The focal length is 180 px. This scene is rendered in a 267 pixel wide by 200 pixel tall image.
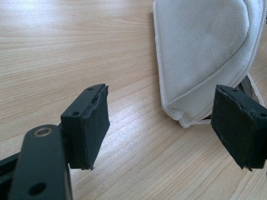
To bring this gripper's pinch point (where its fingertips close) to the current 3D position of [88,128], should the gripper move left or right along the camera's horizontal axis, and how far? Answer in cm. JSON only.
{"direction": "left", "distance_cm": 3.3}

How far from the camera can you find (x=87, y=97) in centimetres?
9.2

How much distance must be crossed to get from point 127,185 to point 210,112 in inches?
3.45

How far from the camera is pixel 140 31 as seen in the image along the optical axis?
0.254 metres

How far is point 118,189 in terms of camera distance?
13.4 cm

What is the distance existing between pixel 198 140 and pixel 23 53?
0.623 feet

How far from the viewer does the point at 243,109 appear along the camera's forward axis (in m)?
0.076

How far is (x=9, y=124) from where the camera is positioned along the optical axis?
143 mm

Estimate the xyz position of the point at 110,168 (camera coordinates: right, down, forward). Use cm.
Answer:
(-1.7, 5.3, 14.2)

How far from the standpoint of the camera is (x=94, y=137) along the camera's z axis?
0.088m

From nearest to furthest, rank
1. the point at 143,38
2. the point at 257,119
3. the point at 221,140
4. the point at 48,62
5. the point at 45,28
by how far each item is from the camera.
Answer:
the point at 257,119 → the point at 221,140 → the point at 48,62 → the point at 45,28 → the point at 143,38

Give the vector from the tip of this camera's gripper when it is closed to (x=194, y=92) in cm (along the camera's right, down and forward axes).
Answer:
(3.3, -0.2, 2.9)

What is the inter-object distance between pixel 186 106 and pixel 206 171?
0.064 m

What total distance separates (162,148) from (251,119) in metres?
0.100

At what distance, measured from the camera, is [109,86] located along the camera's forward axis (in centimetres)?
18.6

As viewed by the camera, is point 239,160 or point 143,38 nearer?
point 239,160

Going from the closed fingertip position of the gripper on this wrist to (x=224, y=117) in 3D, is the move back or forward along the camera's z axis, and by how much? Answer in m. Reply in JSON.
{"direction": "back", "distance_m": 0.017}

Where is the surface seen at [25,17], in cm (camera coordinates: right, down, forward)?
(-11.9, -9.1, 21.1)

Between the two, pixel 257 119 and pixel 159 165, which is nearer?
pixel 257 119

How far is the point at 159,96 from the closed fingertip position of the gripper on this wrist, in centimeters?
9.0

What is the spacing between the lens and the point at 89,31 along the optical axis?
0.743ft

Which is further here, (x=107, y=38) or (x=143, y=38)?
(x=143, y=38)

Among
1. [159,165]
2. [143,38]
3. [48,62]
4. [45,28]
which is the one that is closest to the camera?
[159,165]

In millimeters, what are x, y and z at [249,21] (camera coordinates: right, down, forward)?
(67, -46, 99)

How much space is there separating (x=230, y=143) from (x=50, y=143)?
0.265 feet

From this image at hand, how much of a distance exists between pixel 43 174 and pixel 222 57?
0.373ft

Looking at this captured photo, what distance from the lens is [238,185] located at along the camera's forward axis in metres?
0.157
